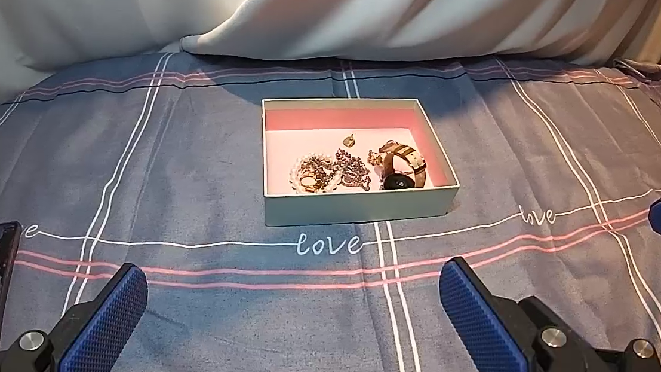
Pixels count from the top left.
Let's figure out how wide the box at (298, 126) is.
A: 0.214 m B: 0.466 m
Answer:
A
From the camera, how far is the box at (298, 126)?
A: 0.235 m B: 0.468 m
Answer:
B
